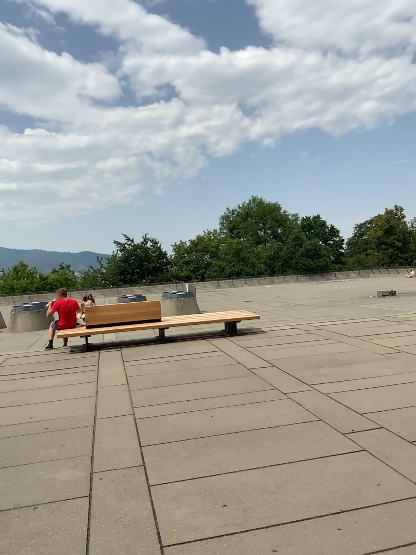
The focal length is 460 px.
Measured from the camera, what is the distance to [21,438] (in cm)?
422

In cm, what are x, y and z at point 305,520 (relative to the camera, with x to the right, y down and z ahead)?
(56, 141, 267)

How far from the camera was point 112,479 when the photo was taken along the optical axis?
334 centimetres

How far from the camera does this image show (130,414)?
4773mm

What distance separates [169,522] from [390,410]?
2.54m

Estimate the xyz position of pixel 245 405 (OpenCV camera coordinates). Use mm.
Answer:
(374, 1347, 4805)

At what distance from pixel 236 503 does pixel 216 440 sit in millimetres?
1032

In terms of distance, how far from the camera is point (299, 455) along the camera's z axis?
3531mm

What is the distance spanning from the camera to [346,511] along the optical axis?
8.95 feet

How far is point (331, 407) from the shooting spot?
4.55 meters

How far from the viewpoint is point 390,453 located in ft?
11.3

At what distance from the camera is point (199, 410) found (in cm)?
475

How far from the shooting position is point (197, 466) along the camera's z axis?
11.3ft

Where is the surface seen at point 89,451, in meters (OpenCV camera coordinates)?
(-1.00, 1.46, 3.87)
